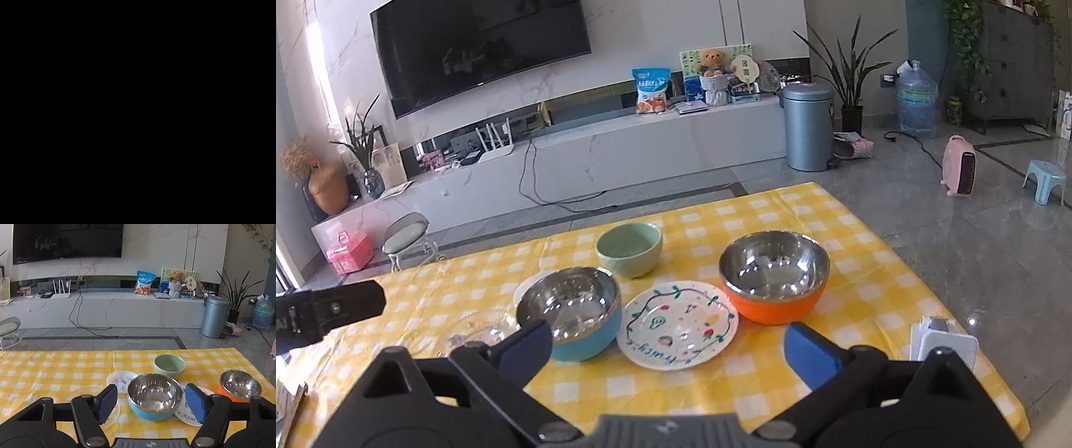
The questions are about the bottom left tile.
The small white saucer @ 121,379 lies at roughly 532 millimetres from the camera.
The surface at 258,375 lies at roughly 572 millimetres from the camera.
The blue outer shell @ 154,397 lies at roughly 427 millimetres from the camera.
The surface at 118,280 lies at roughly 1913 millimetres from the camera.
